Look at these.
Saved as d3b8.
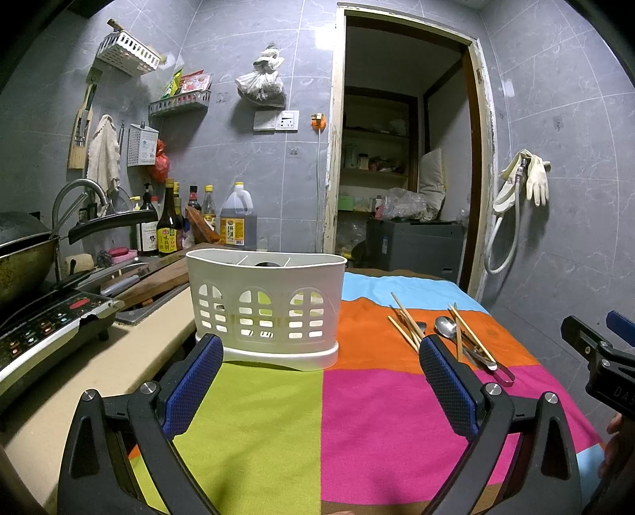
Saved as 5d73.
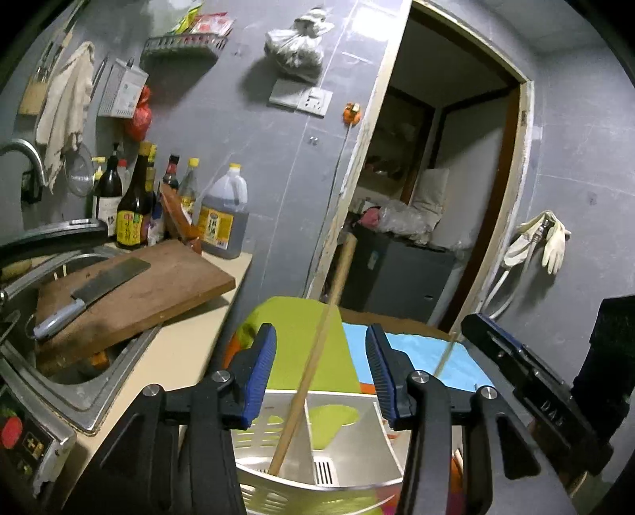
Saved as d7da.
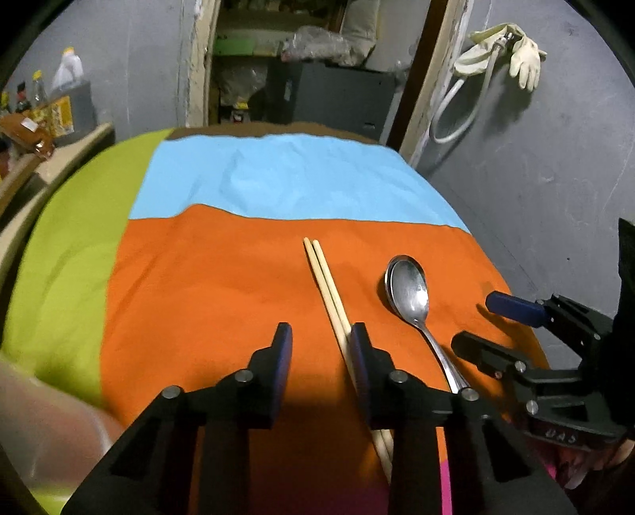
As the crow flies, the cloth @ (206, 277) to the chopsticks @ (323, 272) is 7.5 cm.
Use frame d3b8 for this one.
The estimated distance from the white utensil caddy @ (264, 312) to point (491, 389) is 22.6 cm.
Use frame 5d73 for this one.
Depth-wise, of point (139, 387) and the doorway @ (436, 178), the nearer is point (139, 387).
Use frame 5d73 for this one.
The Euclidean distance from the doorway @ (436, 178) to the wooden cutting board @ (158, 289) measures 179.0 cm.
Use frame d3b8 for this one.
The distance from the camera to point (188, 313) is 36.3 cm.
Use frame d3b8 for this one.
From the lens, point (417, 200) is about 134.5 cm away.
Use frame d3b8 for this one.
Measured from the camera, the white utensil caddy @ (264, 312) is 25.4 cm away.
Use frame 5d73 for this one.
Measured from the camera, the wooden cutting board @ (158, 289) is 33.5 cm away.
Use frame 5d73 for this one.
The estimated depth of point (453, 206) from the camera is 141.3 cm.
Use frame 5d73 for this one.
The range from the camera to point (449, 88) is 131.9 cm.
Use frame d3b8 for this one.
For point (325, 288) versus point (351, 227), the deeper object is point (351, 227).
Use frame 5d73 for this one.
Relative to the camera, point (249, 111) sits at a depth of 58.2 cm.
